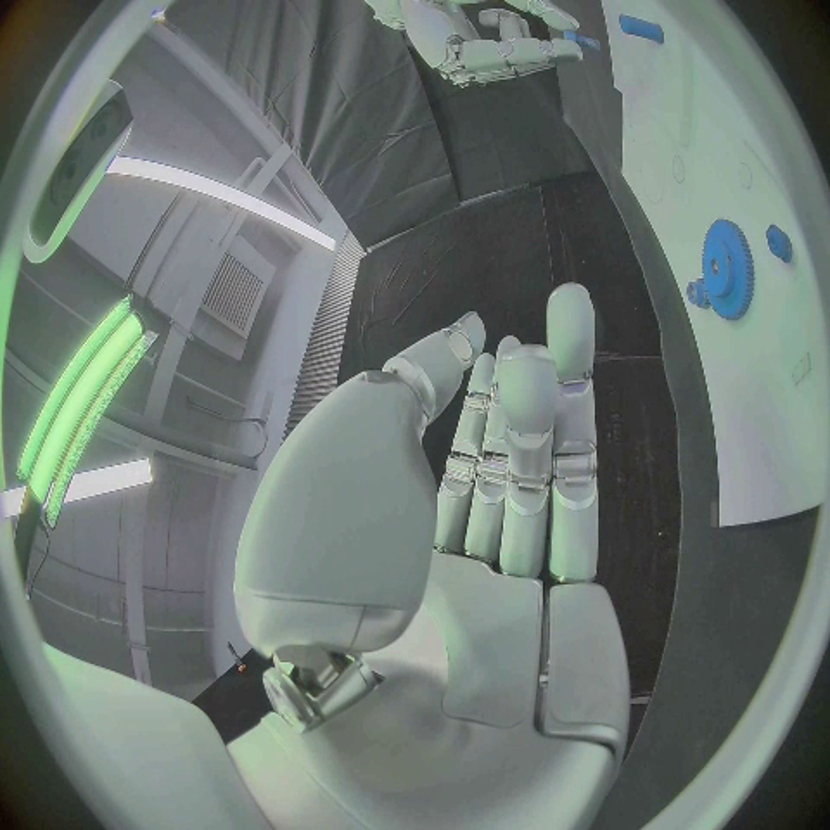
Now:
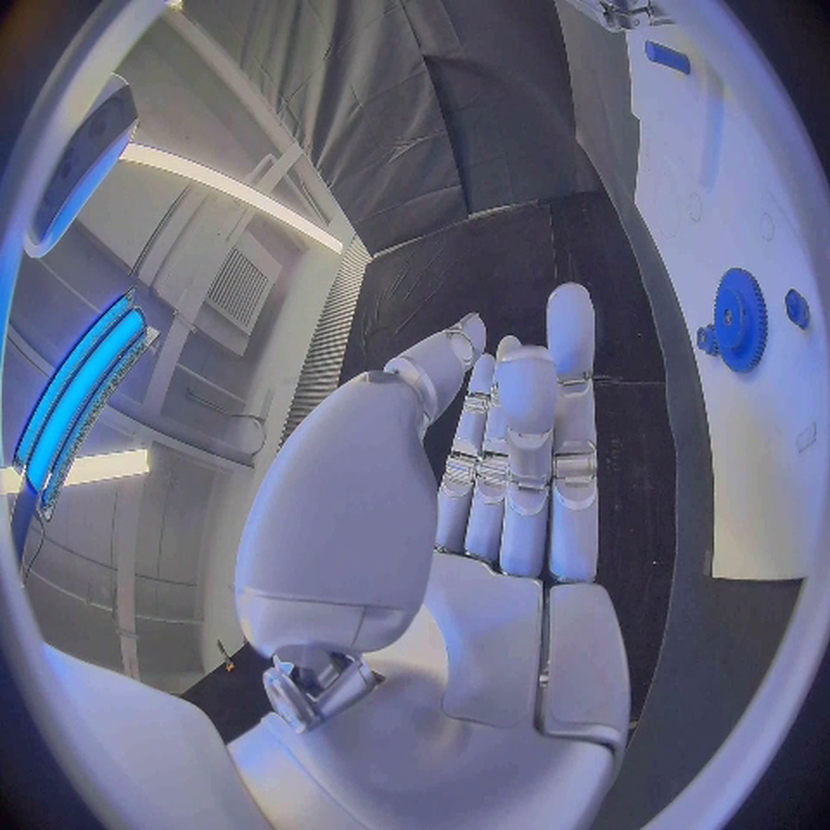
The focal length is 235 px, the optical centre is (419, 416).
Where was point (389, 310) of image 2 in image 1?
[385, 302]
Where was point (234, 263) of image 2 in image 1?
[227, 268]
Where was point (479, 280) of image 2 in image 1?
[474, 266]
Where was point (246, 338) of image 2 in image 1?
[243, 341]
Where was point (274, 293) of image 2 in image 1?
[269, 295]
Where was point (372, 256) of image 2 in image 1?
[366, 251]
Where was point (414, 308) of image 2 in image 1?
[410, 298]
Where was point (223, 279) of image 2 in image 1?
[218, 284]
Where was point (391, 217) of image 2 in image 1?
[383, 210]
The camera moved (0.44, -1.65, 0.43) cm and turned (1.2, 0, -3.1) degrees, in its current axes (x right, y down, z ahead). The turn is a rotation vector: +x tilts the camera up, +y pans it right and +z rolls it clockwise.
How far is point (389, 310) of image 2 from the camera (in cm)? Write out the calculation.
Match in image 1: (385, 302)
Lens distortion: too large to triangulate
Estimated depth ≈ 106.5 cm
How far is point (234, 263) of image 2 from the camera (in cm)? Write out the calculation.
Match in image 1: (227, 268)
Lens distortion: too large to triangulate
Estimated depth ≈ 119.4 cm
